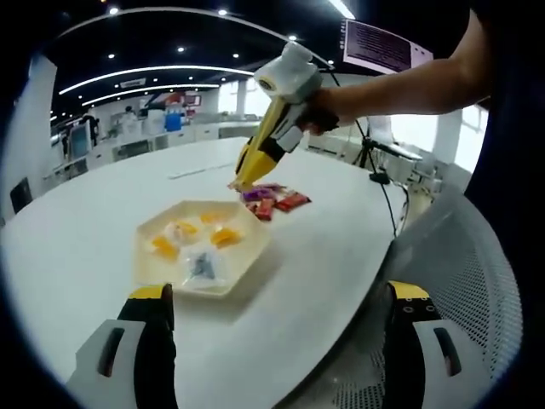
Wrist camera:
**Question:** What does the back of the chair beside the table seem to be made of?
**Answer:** It seems to be made of a grey mesh material.

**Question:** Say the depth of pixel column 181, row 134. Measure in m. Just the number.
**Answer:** 2.04

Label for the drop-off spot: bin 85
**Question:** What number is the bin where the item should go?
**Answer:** The item should go in bin 85.

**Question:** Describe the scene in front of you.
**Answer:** A large white table holds a pale hexagonal tray with small orange and clear packets in it, and a few red and purple packets lie beside it. A person's arm reaches in from the right, holding a yellow and white gripper device over the packets on the table. Behind it is a bright room with a dark ceiling, strip lights, counters and windows.

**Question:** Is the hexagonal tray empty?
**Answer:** No, it holds several small packets.

